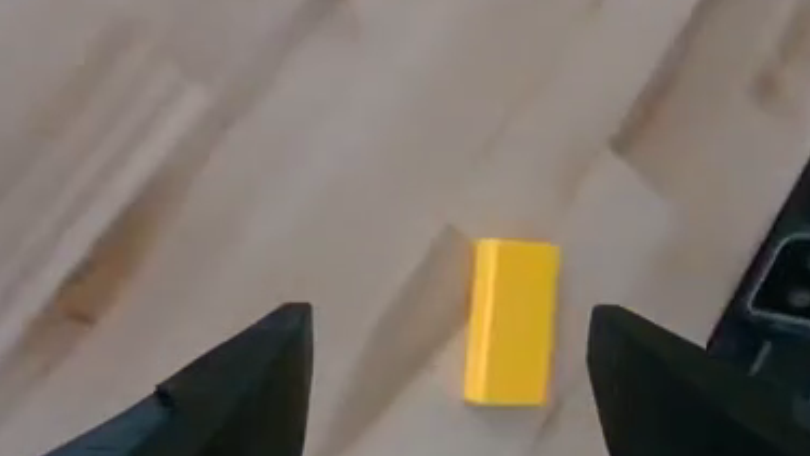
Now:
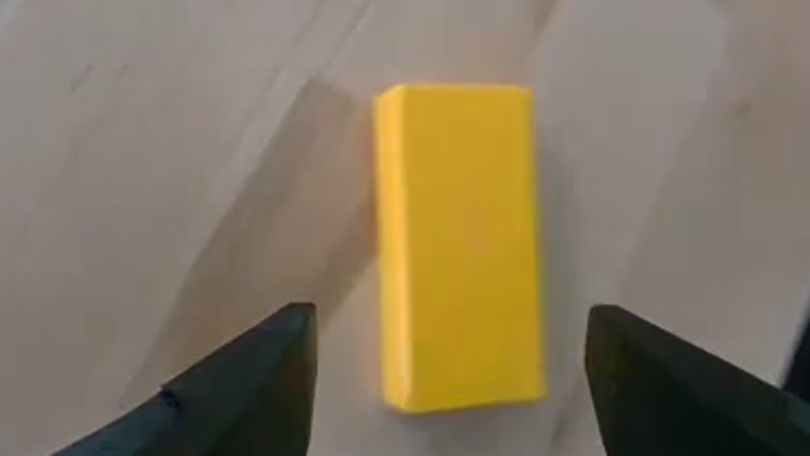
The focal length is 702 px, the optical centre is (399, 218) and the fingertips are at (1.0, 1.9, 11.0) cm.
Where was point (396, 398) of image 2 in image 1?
[474, 396]
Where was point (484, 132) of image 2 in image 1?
[531, 266]
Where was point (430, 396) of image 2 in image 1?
[498, 398]
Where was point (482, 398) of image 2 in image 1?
[516, 401]
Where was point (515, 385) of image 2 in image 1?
[536, 396]
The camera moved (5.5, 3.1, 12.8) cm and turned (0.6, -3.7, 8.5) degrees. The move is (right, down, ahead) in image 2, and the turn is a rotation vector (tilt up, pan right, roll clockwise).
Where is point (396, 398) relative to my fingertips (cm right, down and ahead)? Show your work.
Match in image 1: (474, 396)
Lens distortion: small
With the camera's turn undone = (474, 396) rotated by (-0.6, 3.7, -8.5) degrees = (547, 389)
Shift in x = 547 − 396 = 151 px
Pixels from centre = 547 − 399 = 148 px
Depth = (focal length × move right − pixels from centre × move ahead) / shift = (702 × 5.5 − 148 × 12.8) / 151 = (3861 − 1894.4) / 151 = 1966.6 / 151 = 13.0 cm
Right of the camera = (x − centre x) × depth / focal length = (396 − 399) × 13.0 / 702 = -0.1 cm
Down from the camera = (y − centre y) × depth / focal length = (398 − 218) × 13.0 / 702 = 3.3 cm
From the fingertips = (right, down, depth) − fingertips = (-0.1, 3.3, 13.0) − (1.0, 1.9, 11.0) = (-1.1, 1.4, 2.0) cm
If I closed now, would that point be between the fingertips? no
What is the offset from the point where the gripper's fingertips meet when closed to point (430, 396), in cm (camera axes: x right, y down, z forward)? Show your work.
Match in image 1: (498, 398)
Lens distortion: small
With the camera's turn undone = (498, 398) rotated by (-0.6, 3.7, -8.5) degrees = (571, 388)
Shift in x = 571 − 430 = 141 px
Pixels from centre = 571 − 399 = 172 px
Depth = (focal length × move right − pixels from centre × move ahead) / shift = (702 × 5.5 − 172 × 12.8) / 141 = (3861 − 2201.6) / 141 = 1659.4 / 141 = 11.8 cm
Right of the camera = (x − centre x) × depth / focal length = (430 − 399) × 11.8 / 702 = 0.5 cm
Down from the camera = (y − centre y) × depth / focal length = (396 − 218) × 11.8 / 702 = 3.0 cm
From the fingertips = (right, down, depth) − fingertips = (0.5, 3.0, 11.8) − (1.0, 1.9, 11.0) = (-0.5, 1.1, 0.8) cm
If I closed now, would that point be between the fingertips? maybe
